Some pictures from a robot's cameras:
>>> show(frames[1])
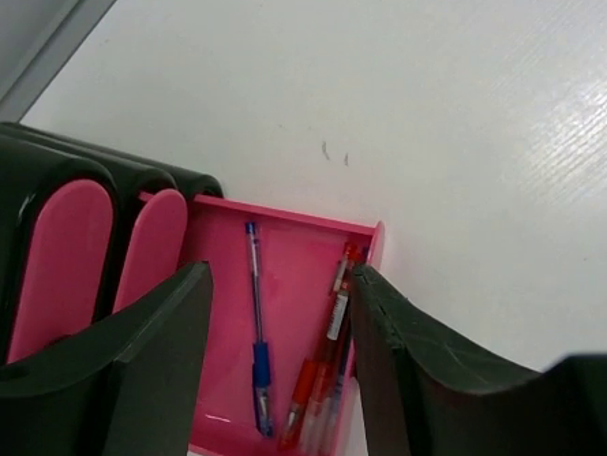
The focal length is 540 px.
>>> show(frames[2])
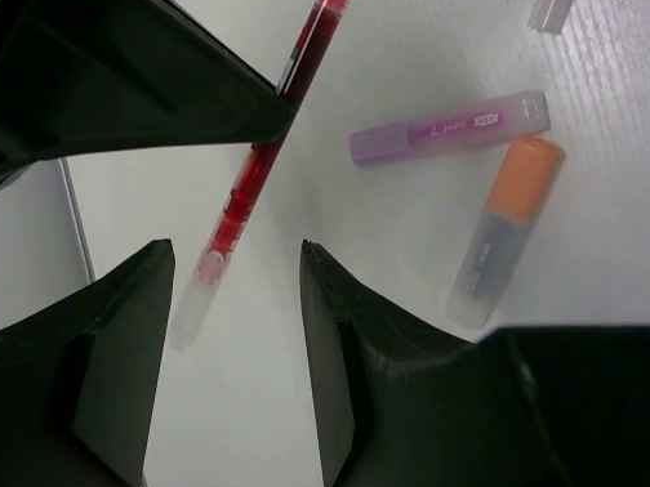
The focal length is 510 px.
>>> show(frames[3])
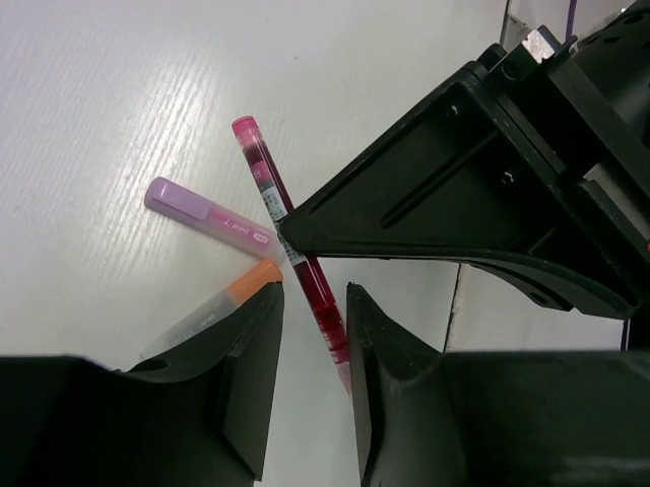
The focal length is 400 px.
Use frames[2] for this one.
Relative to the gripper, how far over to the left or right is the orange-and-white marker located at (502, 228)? About 14.5 centimeters right.
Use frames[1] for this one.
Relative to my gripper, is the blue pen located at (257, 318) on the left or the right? The answer is left.
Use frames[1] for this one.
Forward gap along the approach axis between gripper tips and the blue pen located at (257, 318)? 10.0 centimeters or so.
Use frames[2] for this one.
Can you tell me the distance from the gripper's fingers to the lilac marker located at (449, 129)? The lilac marker located at (449, 129) is 19.5 centimeters away.
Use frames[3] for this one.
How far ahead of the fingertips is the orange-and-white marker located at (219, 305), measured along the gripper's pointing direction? About 7.9 centimeters.
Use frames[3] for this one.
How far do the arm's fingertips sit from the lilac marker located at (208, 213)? About 18.1 centimeters from the lilac marker located at (208, 213).
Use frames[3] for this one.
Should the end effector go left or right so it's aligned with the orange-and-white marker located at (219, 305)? Left, no doubt.
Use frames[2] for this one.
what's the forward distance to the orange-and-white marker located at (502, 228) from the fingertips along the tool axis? 8.2 centimeters more.
